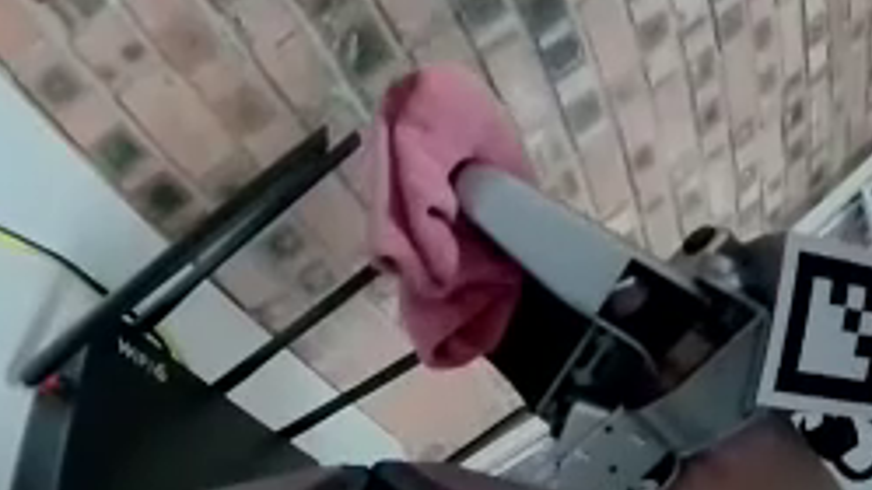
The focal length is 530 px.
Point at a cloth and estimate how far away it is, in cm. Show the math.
Position in the image: (439, 215)
Opposite edges: (444, 66), (462, 367)
Size in pixels = sqrt((462 - 444)^2 + (367 - 66)^2) = 302 px
Actual size: about 12.9 cm
Distance = focal length * actual size / size in pixels = 530 * 12.9 / 302 = 22.6 cm
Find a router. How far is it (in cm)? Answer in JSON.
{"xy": [113, 432], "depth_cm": 24.5}
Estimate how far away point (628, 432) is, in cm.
18.8
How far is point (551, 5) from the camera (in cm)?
52.8
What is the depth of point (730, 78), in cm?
64.9
